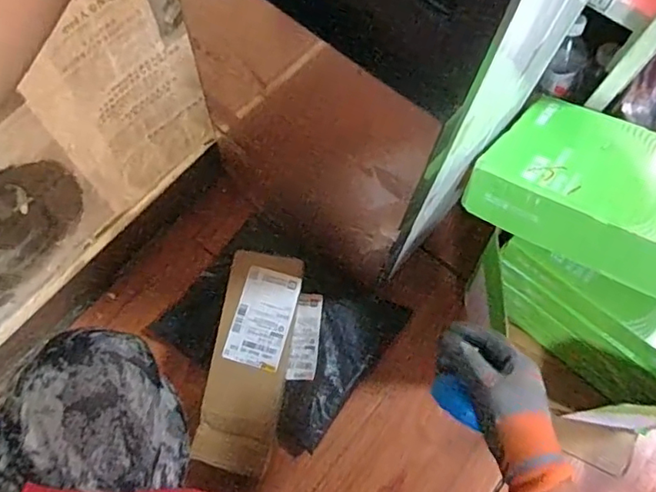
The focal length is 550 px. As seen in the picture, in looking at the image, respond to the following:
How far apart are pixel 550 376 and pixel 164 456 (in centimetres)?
60.8

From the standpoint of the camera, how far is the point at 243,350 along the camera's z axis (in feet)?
2.351

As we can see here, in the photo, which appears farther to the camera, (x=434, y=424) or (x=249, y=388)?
(x=434, y=424)

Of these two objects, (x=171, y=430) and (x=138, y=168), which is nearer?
(x=171, y=430)

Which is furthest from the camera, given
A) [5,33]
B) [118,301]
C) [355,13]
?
[118,301]

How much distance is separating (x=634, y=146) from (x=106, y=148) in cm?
65.8

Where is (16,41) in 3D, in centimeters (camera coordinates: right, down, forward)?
(-15.2, -10.0, 26.9)

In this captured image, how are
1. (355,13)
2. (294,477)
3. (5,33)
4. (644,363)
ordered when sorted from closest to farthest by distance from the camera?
(5,33)
(355,13)
(644,363)
(294,477)

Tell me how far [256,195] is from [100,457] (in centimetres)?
55.3

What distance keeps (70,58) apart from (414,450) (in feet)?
2.146

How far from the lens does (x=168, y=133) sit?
2.440 feet

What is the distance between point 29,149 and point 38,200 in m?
0.077

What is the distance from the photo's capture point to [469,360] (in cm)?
47.0

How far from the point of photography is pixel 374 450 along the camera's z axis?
0.789 metres

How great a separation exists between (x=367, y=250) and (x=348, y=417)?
24.2 centimetres

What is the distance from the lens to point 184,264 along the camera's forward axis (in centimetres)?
89.4

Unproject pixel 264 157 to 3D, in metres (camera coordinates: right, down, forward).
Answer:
(-0.103, -0.142, 0.887)

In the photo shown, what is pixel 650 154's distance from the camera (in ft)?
2.295

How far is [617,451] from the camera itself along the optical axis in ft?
2.613

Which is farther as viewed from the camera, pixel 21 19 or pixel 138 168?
pixel 138 168

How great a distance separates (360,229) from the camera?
0.825m

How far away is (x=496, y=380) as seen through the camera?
46.1 centimetres

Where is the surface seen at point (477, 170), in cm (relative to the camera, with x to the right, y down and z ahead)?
(18.0, -9.1, 66.7)
